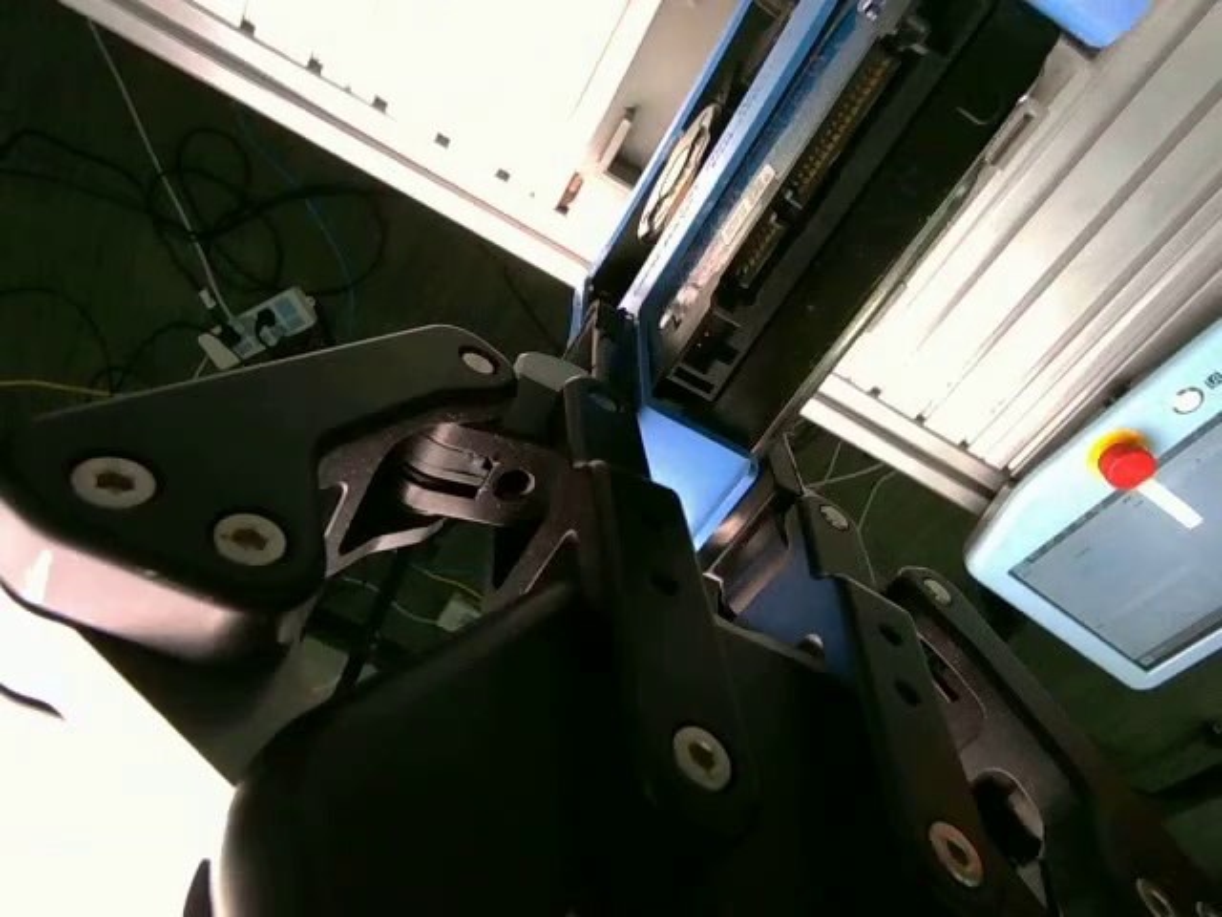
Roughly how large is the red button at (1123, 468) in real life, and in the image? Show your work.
Physical size ~ 2.9 cm
Opposite edges: (1110, 482), (1145, 447)
Size in pixels = sqrt((1145 - 1110)**2 + (482 - 447)**2) = 49 px
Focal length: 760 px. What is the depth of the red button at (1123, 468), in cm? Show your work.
Distance from the camera = focal length * physical size / size in pixels = 760 * 2.9 / 49 = 45.0 cm
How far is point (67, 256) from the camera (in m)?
1.33
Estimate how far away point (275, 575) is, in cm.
6.7
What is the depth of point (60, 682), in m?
0.07
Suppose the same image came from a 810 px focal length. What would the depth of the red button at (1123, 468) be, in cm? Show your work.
Distance from the camera = focal length * physical size / size in pixels = 810 * 2.9 / 49 = 47.9 cm
